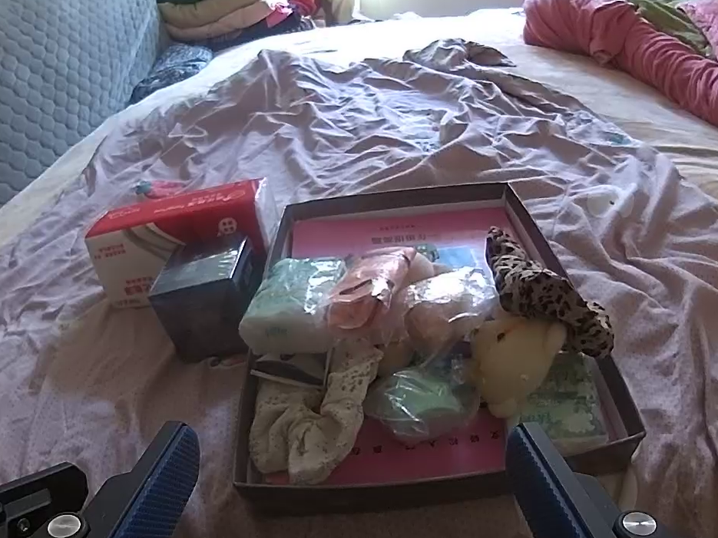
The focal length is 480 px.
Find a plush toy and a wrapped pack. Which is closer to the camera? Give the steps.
Plush toy: pixel (516, 363), depth ≈ 23.8 cm
Wrapped pack: pixel (292, 306), depth ≈ 27.1 cm
Comparison: 23.8 < 27.1
Closer to the camera: plush toy
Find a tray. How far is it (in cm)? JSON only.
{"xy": [365, 493], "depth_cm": 22.6}
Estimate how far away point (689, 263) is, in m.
0.330
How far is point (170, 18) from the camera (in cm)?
164.7
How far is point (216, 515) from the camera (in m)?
0.243
